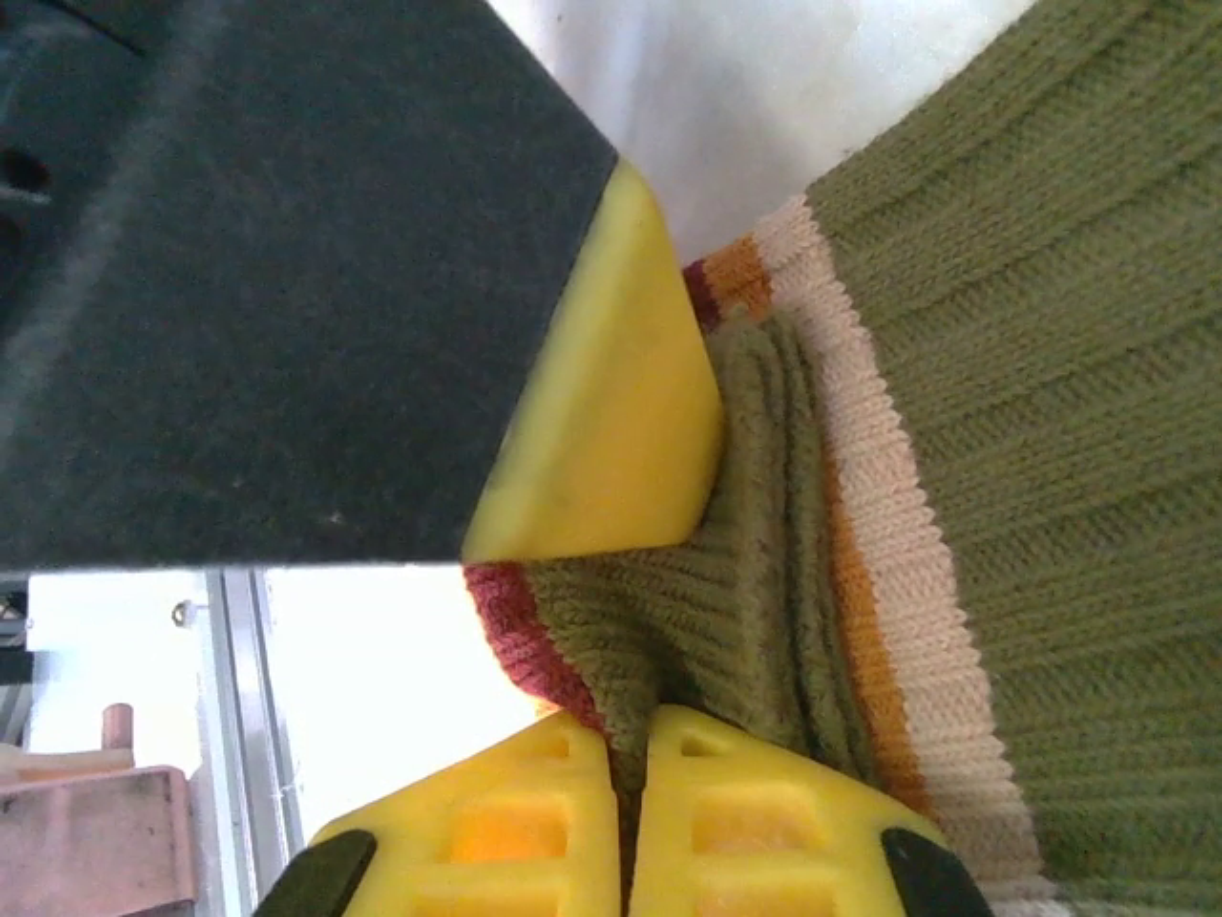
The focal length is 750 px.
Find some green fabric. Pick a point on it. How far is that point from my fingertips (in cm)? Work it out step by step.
Where the fingertips would meet: pixel (616, 750), depth ≈ 9.3 cm
Green fabric: pixel (707, 625), depth ≈ 9.2 cm
Forward = object depth - fingertip depth = 9.2 - 9.3 = -0.1 cm
Right of the fingertips ≈ 1.1 cm
Down from the fingertips ≈ -1.6 cm
Straight-line distance = √(forward² + right² + down²) = √((-0.1)² + 1.1² + (-1.6)²) = 1.9 cm
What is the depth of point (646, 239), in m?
0.07
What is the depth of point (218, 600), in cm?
28.5
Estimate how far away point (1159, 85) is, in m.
0.07
